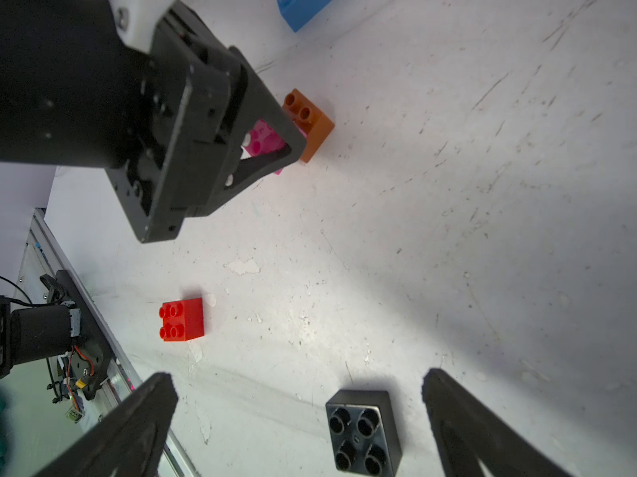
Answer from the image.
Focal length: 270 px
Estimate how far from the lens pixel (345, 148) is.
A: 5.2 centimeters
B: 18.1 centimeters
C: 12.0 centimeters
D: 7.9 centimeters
B

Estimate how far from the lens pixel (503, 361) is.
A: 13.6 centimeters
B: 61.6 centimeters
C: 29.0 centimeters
A

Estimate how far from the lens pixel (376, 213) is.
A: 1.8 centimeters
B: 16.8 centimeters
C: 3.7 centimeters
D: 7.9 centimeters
B

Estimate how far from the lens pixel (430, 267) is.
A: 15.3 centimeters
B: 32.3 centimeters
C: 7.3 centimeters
A

